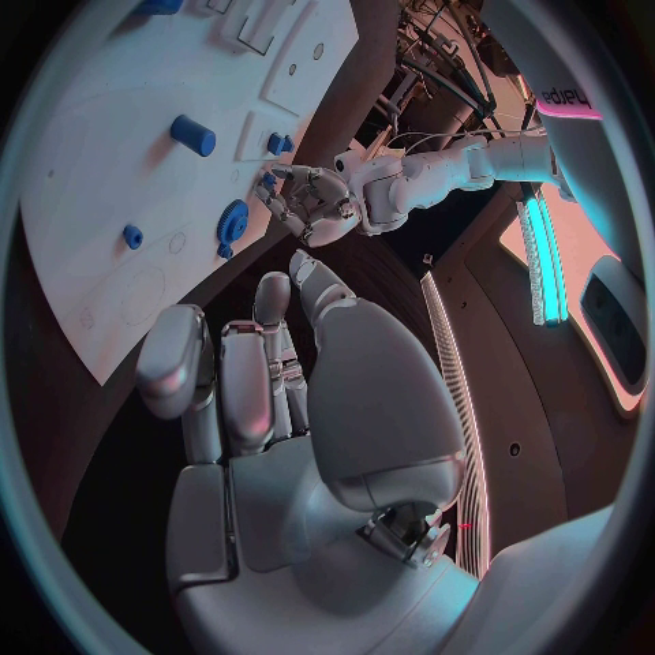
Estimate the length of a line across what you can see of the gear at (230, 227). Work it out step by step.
True span ≈ 7.5 cm
Edge pixels: (218, 252), (243, 202)
Apparent span = √((243 − 218)² + (252 − 202)²) = 56 px
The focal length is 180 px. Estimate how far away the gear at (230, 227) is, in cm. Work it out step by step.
Depth = focal length × true span ÷ apparent span = 180 × 7.5 ÷ 56 = 24.1 cm
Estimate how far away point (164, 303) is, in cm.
19.6
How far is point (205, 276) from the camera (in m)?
0.267
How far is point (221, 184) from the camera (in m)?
0.183
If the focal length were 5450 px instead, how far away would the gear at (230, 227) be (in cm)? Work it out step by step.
Depth = focal length × true span ÷ apparent span = 5450 × 7.5 ÷ 56 = 729.9 cm
